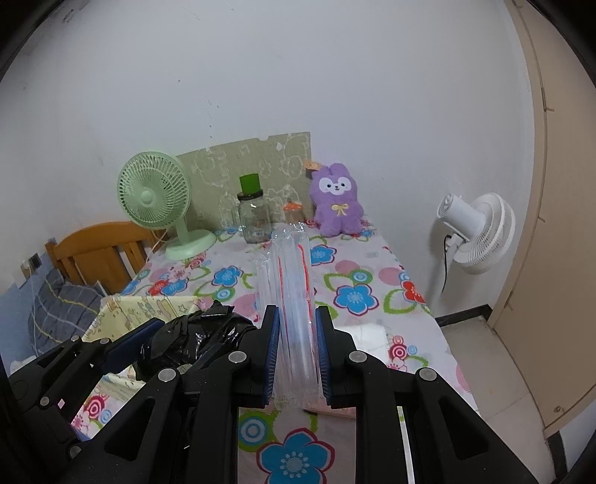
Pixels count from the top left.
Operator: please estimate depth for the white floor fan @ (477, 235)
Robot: ~56.1 centimeters
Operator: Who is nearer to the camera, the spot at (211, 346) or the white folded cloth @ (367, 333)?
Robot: the spot at (211, 346)
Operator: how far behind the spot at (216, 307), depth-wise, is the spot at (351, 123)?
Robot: ~45.8 centimeters
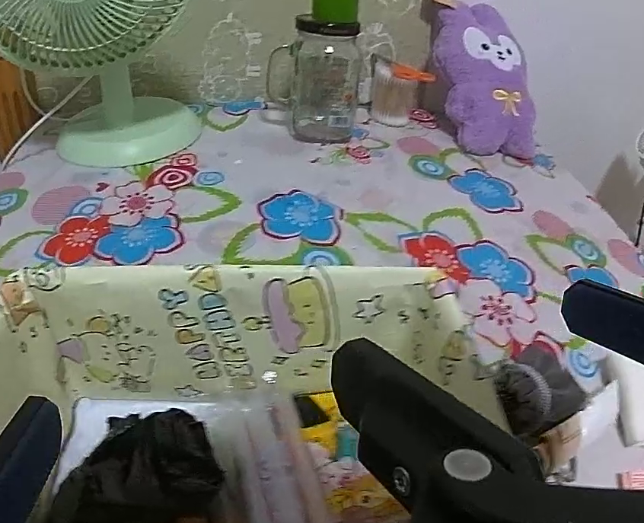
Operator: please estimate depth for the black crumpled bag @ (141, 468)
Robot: ~15.3 centimeters
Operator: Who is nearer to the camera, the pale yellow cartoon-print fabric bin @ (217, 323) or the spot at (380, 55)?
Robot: the pale yellow cartoon-print fabric bin @ (217, 323)
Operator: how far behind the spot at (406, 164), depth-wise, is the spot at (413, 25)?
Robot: ~8.7 centimeters
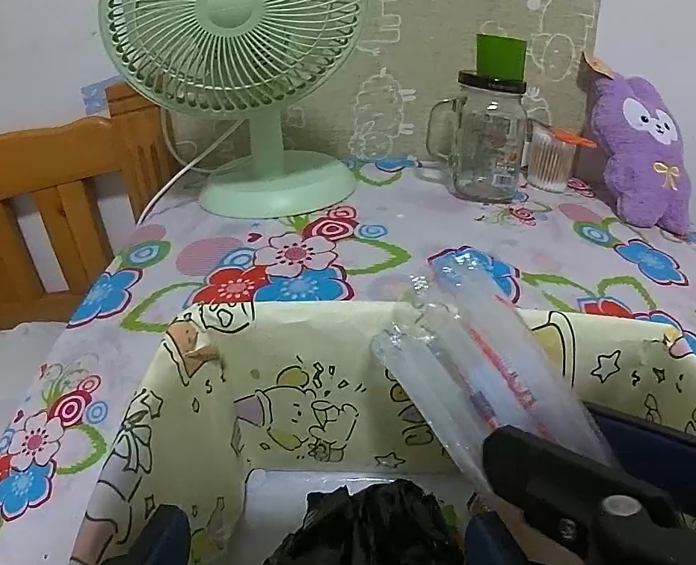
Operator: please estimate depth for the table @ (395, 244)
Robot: ~40.3 centimeters
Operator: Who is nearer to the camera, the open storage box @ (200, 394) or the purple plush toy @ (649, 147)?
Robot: the open storage box
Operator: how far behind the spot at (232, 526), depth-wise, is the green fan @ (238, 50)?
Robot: ~16.6 centimeters
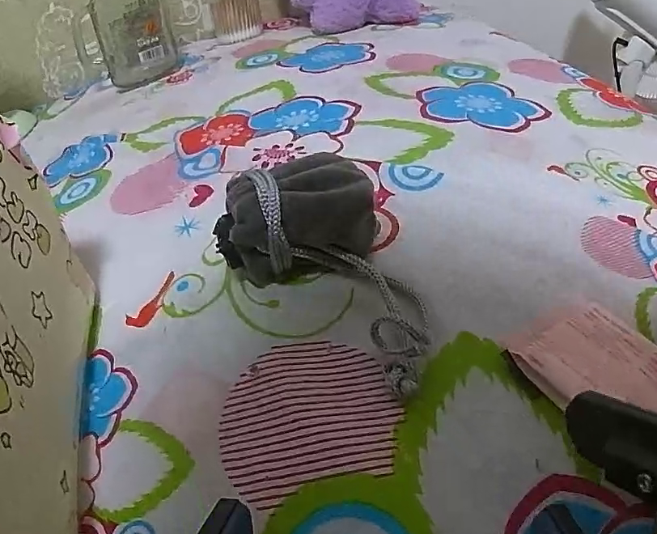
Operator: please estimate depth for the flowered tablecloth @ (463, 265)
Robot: ~18.4 centimeters
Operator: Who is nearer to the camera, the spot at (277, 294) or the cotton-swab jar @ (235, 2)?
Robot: the spot at (277, 294)
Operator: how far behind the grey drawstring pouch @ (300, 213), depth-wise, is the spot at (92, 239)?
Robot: ~7.8 centimeters
